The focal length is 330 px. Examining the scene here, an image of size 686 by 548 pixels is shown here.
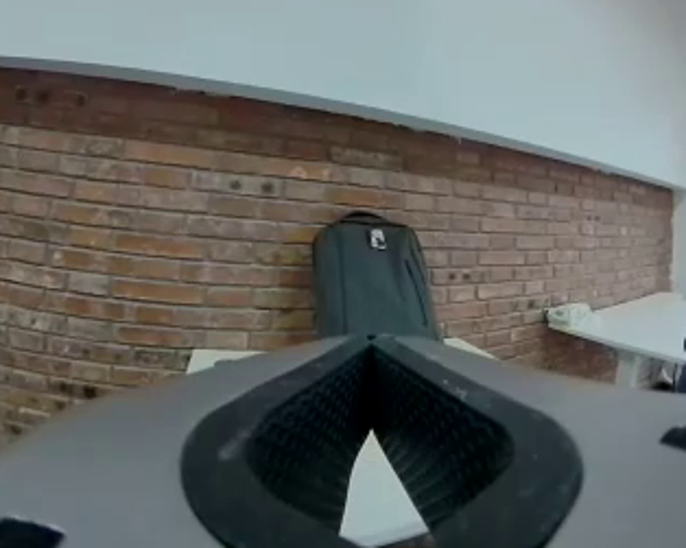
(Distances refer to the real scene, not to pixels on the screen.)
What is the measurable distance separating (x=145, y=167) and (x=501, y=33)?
1156mm

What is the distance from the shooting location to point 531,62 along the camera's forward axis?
86.1 cm

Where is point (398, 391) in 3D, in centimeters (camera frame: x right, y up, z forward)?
(1.7, -3.7, 10.4)

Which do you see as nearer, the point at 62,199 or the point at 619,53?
the point at 62,199

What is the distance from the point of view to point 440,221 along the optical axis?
100.5 cm

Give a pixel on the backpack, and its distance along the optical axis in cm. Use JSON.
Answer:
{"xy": [374, 278], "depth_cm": 75.0}

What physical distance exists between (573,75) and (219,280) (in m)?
1.429

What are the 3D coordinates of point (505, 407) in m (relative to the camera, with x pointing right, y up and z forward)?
(0.036, -0.032, 0.072)

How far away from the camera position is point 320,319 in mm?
727

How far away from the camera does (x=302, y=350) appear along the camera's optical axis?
11.0cm

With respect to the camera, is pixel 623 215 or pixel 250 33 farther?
pixel 623 215

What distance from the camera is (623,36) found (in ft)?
3.354

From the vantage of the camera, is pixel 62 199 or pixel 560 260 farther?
pixel 560 260

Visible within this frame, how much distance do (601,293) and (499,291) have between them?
69.9 cm

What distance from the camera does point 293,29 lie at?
635 mm

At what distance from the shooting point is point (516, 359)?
1201 millimetres

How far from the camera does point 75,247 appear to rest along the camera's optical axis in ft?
2.347

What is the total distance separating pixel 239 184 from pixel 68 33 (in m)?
0.562
